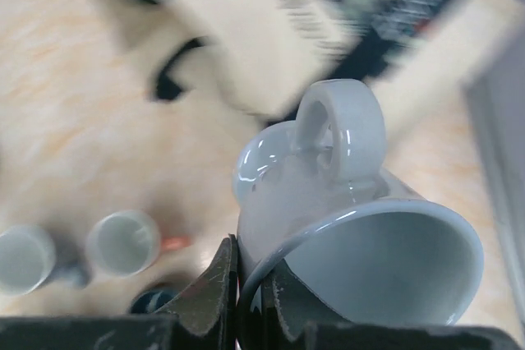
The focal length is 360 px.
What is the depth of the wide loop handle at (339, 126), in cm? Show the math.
Physical size ~ 2.9 cm
Endpoints: (339, 80), (339, 181)
Size in the image = 181 - 80 = 101 px
Distance from the camera = focal length * physical size / size in the image = 360 * 2.9 / 101 = 10.3 cm
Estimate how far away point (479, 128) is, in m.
0.465
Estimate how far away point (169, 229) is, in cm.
45.4
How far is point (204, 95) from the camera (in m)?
0.457
